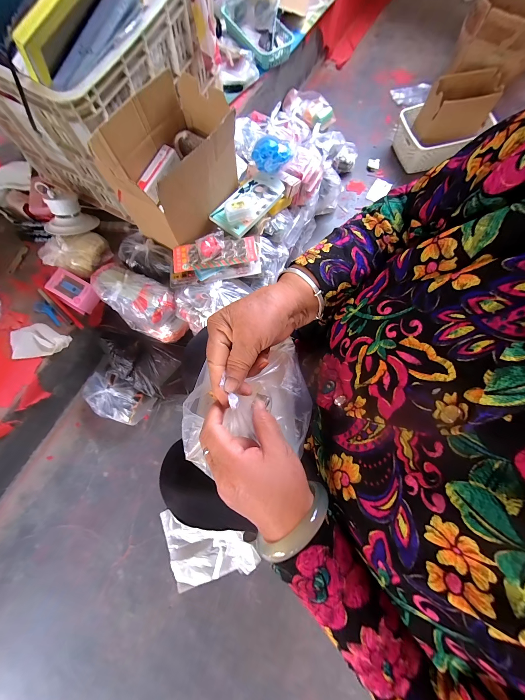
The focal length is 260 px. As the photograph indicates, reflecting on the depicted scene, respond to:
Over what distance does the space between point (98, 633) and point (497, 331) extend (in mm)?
1049

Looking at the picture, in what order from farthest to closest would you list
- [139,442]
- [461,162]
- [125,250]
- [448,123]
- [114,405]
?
[448,123] → [139,442] → [114,405] → [125,250] → [461,162]

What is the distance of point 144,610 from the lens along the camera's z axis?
67.2 centimetres

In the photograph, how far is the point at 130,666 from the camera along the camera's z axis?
2.115 ft

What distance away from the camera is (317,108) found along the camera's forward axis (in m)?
0.97

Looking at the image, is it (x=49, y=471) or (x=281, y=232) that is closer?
(x=281, y=232)

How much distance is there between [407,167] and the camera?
3.149 feet

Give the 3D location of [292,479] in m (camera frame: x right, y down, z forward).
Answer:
(0.024, 0.106, 0.211)

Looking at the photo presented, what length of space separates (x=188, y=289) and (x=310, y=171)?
44.9cm

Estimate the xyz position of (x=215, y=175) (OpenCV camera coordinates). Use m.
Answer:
(-0.096, -0.360, 0.534)

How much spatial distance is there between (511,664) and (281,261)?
725 millimetres

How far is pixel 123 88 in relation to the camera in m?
0.49

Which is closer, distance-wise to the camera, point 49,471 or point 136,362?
point 136,362

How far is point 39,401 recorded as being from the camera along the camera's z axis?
65.8 centimetres

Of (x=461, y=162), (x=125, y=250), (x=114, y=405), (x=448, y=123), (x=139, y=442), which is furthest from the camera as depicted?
(x=448, y=123)

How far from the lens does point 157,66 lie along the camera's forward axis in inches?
21.36

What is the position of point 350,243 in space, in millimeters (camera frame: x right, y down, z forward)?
(91, -110, 269)

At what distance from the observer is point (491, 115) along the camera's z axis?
0.86 metres

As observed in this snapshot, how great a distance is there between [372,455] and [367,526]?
2.05 inches

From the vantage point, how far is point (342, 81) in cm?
109.3

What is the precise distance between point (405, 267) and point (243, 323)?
142mm

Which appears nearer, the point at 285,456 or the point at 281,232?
the point at 285,456

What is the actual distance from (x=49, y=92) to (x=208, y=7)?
0.41 m
